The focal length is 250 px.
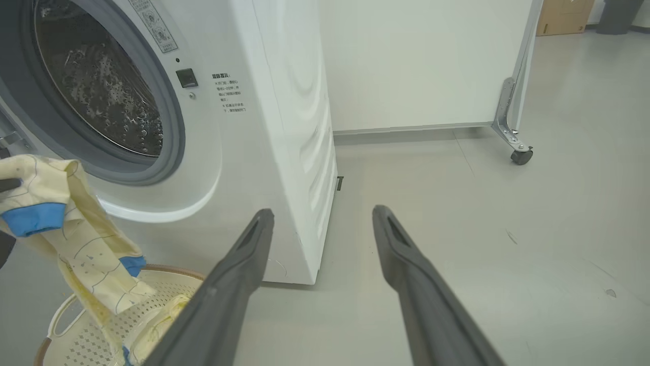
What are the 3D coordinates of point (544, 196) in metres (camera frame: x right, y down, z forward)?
(0.597, 0.040, 0.671)

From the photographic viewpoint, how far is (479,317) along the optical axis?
0.467 meters

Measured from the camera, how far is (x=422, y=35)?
0.746 meters

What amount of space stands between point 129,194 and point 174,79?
29.1 centimetres

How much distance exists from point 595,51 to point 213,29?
7.222ft

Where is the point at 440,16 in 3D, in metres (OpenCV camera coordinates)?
(0.331, -0.477, 0.713)

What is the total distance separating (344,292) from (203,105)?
45.4cm

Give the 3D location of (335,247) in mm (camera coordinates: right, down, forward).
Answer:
(28, 168, 645)

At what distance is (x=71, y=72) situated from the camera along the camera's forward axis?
1.531ft

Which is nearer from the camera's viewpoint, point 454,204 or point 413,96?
point 454,204

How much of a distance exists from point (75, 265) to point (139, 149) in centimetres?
27.2

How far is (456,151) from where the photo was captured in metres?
0.881

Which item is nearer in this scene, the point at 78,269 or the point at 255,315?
the point at 78,269

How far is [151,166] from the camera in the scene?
41.8 cm

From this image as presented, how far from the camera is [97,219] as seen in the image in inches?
14.11

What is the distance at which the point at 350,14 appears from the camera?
725 millimetres

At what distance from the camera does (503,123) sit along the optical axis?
34.44 inches

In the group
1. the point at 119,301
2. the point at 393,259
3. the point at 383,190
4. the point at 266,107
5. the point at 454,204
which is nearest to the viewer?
the point at 393,259

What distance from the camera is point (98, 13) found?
271 mm

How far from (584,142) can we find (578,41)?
1.421 metres

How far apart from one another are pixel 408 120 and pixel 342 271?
58.9 centimetres

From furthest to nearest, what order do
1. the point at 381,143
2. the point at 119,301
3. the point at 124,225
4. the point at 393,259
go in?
the point at 381,143 → the point at 124,225 → the point at 119,301 → the point at 393,259

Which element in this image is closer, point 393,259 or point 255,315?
point 393,259
